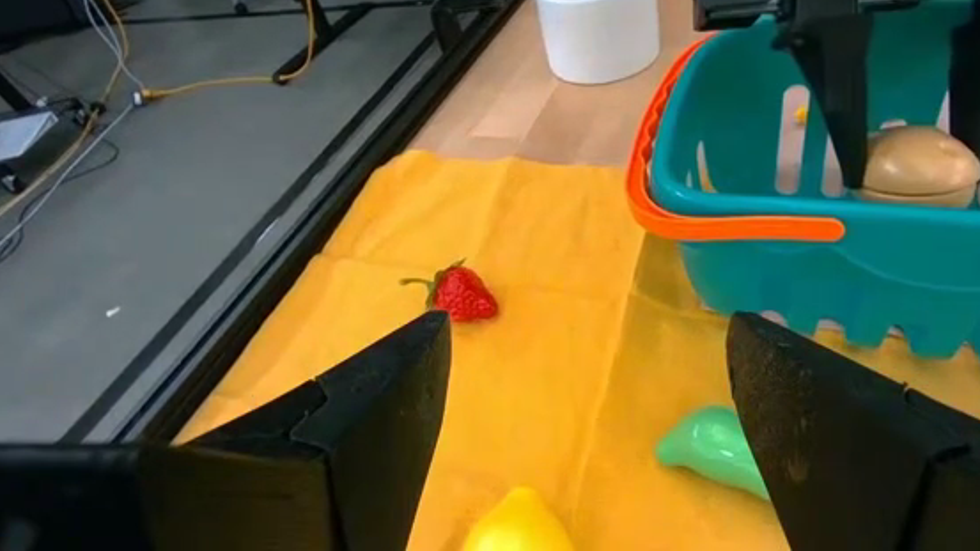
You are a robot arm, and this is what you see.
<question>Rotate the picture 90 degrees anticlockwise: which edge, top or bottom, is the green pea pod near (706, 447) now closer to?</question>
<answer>top</answer>
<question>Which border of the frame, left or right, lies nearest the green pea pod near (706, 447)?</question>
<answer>right</answer>
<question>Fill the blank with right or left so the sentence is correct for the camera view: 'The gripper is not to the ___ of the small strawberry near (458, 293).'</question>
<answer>left</answer>
